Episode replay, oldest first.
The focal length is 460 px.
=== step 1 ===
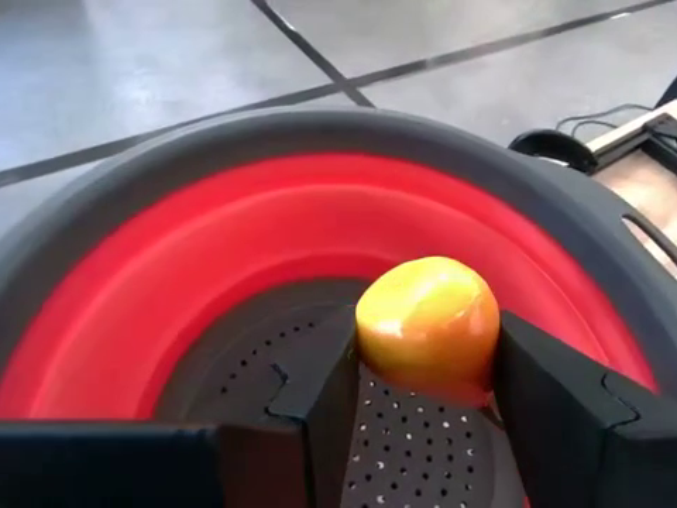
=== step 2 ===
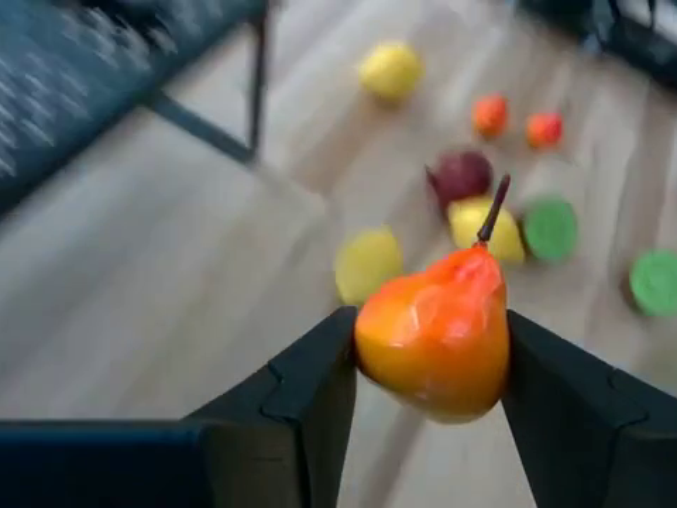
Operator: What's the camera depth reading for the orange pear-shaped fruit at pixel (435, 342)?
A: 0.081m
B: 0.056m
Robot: A
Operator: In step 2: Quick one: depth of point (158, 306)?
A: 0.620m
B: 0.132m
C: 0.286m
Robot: C
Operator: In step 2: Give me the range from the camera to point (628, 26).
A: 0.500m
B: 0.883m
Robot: A
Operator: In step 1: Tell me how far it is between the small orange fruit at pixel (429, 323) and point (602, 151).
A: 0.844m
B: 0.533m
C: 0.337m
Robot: B
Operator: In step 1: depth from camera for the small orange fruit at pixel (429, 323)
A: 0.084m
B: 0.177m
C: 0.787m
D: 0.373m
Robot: A
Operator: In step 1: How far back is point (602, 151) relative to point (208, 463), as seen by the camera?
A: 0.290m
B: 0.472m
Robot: B
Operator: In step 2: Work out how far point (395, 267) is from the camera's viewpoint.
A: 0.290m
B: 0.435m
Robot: A
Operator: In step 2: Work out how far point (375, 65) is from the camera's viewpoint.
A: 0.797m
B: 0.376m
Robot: B
